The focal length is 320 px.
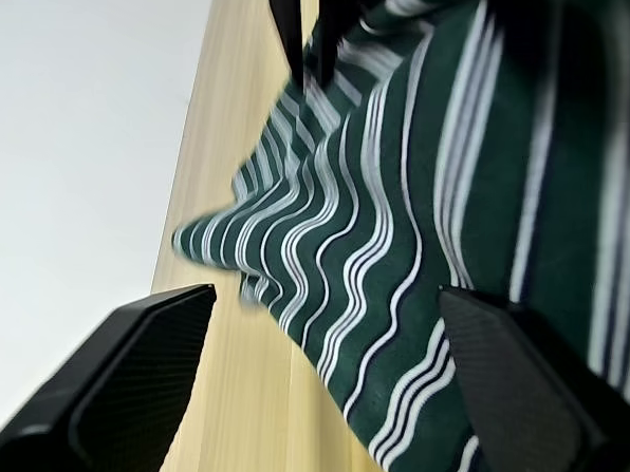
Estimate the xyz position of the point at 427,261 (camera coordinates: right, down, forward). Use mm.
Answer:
(38, 9, 108)

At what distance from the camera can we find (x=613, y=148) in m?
0.071

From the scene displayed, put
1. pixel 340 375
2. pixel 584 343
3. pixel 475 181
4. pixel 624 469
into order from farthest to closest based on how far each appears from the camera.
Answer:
pixel 340 375
pixel 475 181
pixel 584 343
pixel 624 469

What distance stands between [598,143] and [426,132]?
0.044m

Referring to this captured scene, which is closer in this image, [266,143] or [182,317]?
[182,317]

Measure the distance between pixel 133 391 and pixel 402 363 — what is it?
3.30 inches

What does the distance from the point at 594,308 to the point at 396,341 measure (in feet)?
0.191

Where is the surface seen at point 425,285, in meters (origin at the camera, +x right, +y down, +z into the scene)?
(0.038, 0.017, 0.108)

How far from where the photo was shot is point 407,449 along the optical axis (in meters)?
0.100

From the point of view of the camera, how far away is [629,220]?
0.067 metres

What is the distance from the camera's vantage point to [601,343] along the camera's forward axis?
6.6cm

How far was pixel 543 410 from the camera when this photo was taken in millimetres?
51

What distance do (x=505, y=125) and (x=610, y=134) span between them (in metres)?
0.023

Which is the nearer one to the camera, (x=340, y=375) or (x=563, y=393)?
(x=563, y=393)

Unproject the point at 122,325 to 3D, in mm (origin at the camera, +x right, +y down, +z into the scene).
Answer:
(-39, 18, 63)

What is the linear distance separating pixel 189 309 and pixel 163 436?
0.094 ft

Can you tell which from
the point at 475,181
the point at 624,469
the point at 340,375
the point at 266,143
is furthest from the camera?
the point at 266,143

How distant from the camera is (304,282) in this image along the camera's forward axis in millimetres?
158

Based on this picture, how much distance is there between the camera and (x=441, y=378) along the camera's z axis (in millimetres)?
98

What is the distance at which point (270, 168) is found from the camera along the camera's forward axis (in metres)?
0.245

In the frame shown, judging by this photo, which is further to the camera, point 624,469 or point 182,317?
point 182,317

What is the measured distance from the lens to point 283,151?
23.3cm
